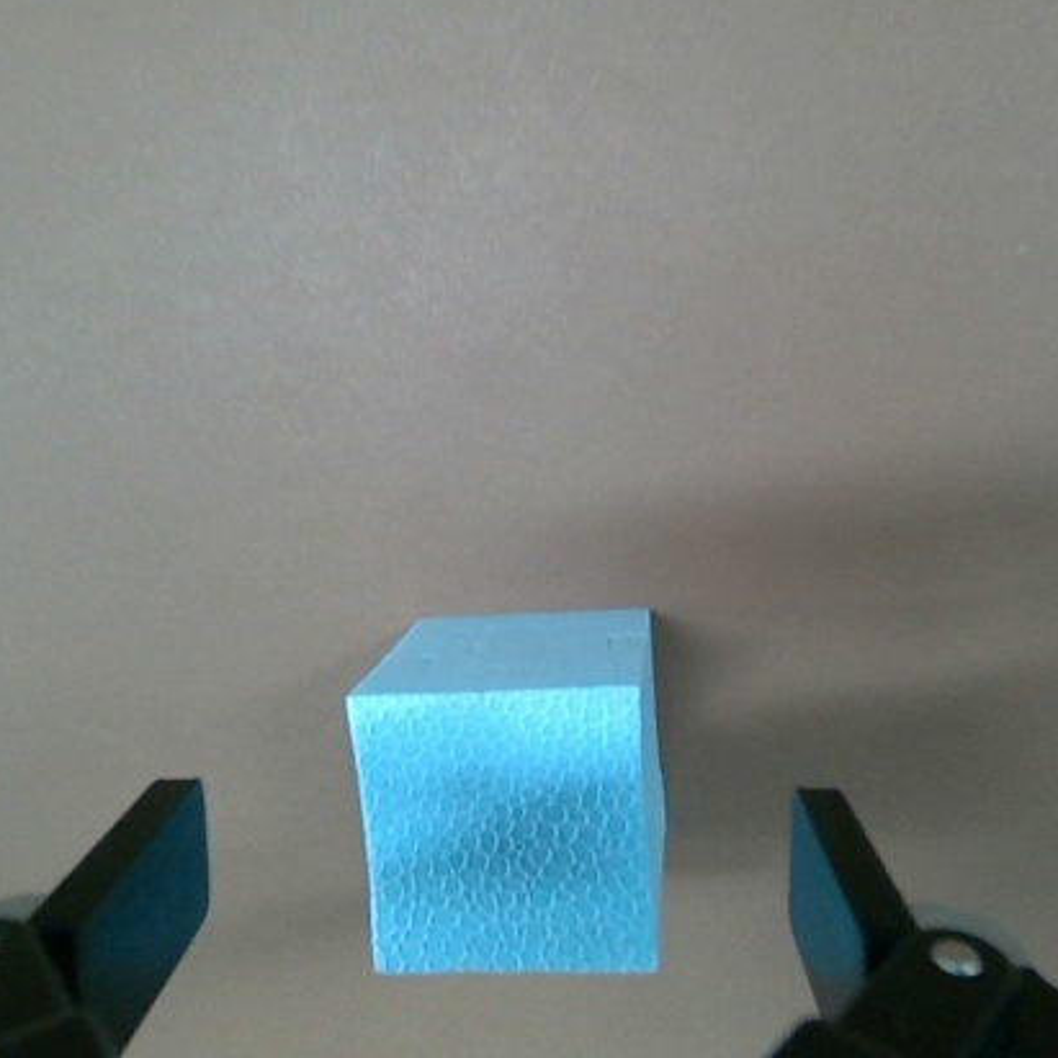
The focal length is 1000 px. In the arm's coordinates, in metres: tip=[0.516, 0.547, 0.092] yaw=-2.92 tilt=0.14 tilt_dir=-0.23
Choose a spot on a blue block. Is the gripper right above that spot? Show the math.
Blue block: at (516, 825)
Where the gripper would land: (535, 742)
Offset right in the image ≈ -0.005 m
Offset up in the image ≈ -0.016 m
Image right, in the arm's axes = (cos(yaw), sin(yaw)) = (cos(-2.92), sin(-2.92)) = (-0.976, -0.220)
Image up, in the arm's axes = (-sin(yaw), cos(yaw)) = (0.220, -0.976)
Move = offset right × image right + offset up × image up = -0.005 × (-0.976, -0.220) + (-0.016) × (0.220, -0.976) = (0.001, 0.017) m
New position = tip + move = (0.516, 0.547) + (0.001, 0.017) = (0.517, 0.564) m
Distance to move = √(0.001² + 0.017²) = 0.017 m
Lined up (within 0.02 m)? 0.017 < 0.02, so yes
